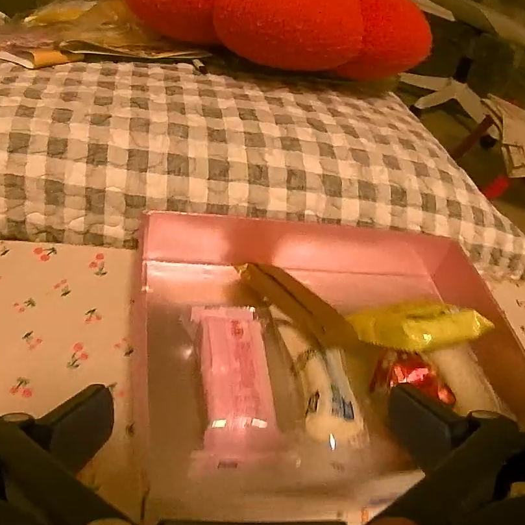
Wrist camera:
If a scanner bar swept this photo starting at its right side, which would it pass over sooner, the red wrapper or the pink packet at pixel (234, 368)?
the red wrapper
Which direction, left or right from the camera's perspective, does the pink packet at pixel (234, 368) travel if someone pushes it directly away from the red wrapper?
left
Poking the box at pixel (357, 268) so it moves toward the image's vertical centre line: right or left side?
right
